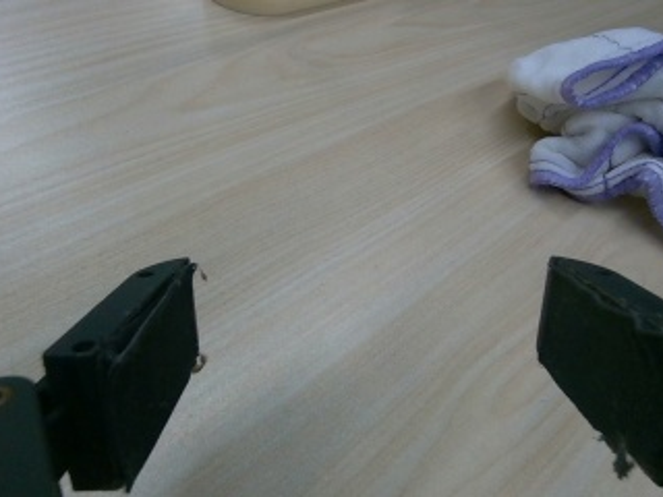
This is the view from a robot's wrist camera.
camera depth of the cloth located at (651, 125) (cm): 20
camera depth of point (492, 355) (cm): 15
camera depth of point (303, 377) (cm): 14
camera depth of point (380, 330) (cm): 15
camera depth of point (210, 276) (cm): 15
